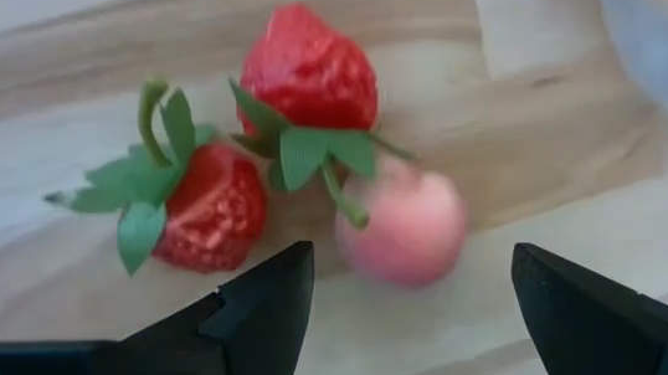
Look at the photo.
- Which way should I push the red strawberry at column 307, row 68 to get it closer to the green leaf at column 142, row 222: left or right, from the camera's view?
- left
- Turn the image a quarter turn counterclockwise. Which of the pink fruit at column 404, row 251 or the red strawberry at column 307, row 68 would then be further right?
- the pink fruit
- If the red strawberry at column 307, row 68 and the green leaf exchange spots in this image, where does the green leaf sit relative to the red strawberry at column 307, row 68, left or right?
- right
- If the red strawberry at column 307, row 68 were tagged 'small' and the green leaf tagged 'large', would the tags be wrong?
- yes
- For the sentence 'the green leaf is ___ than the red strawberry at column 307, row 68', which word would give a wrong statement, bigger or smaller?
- bigger
